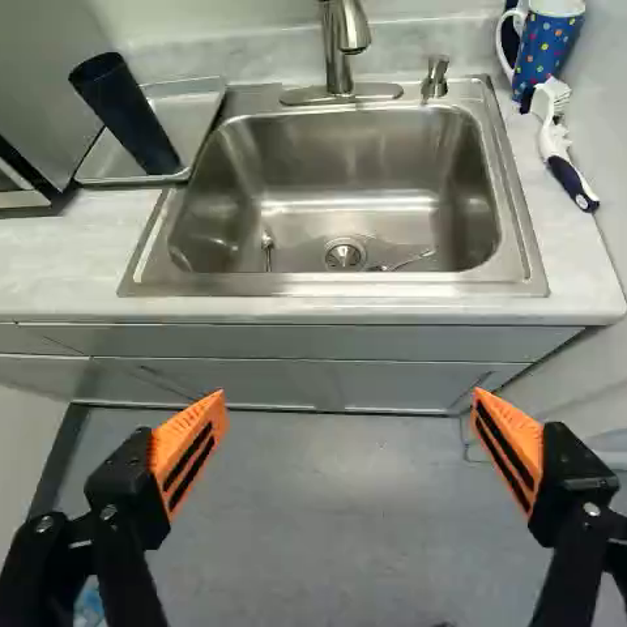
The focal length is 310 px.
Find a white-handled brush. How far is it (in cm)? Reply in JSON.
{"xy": [550, 98], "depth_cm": 53.7}
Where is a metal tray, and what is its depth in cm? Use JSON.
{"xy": [184, 105], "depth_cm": 70.0}
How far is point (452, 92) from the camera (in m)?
0.639
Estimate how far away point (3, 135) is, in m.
0.452
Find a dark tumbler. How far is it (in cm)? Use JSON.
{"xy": [103, 81], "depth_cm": 44.4}
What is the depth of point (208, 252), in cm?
60.7
